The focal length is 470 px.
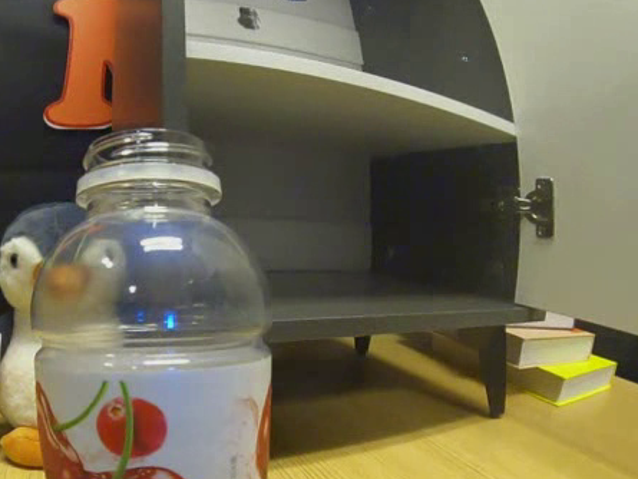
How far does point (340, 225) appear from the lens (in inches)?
25.02

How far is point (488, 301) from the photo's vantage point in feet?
1.416

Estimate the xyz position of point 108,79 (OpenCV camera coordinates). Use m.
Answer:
(-0.300, -0.302, 0.639)

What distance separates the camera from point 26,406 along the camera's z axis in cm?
27.6

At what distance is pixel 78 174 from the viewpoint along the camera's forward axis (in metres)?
0.618

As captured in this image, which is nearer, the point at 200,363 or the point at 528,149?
the point at 200,363

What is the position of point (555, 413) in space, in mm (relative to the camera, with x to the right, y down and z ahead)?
(300, 200, 463)

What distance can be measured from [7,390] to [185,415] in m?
0.291

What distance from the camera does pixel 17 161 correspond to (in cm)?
57.5

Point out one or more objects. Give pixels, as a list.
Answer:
- penguin plush (22,313)
- clear bottle (152,426)
- grey cabinet (344,306)

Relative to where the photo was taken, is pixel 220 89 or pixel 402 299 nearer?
pixel 220 89

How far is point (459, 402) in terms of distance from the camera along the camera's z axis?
0.484 m

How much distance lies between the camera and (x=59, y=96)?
606 mm

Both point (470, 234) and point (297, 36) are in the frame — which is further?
point (297, 36)

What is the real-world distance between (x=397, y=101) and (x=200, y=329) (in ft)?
1.069

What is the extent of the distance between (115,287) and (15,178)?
0.635m

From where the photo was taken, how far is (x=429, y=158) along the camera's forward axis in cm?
56.6

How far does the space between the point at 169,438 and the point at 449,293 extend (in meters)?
0.418
